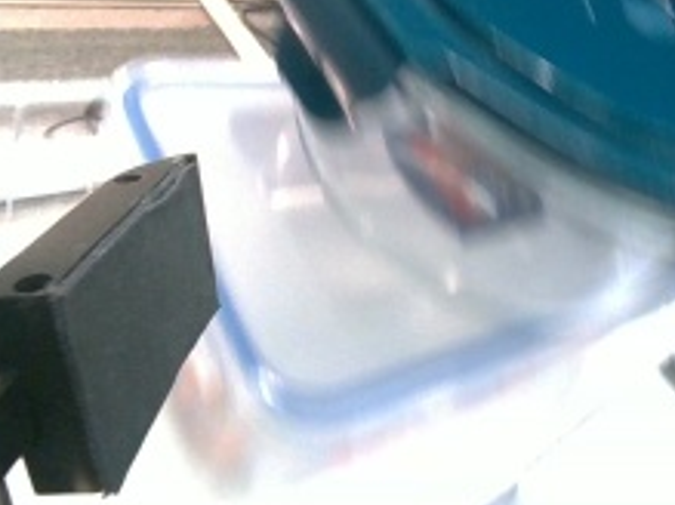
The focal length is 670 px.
Estimate depth: the spot at pixel x=164, y=47. Answer: About 176.3 centimetres from the camera.
Could you estimate how far the spot at pixel x=4, y=377 is from the camera? Answer: The depth is 7.5 centimetres.
Compute the depth of the spot at pixel x=84, y=414 in camera coordinates. Answer: I'd say 7.7 centimetres.
Please determine whether the spot at pixel x=13, y=210 is closer to the camera than the spot at pixel x=155, y=260. (Y/N) Answer: N.
Distance, the spot at pixel x=4, y=377 to the spot at pixel x=164, y=47? Answer: Estimated: 181.9 centimetres.
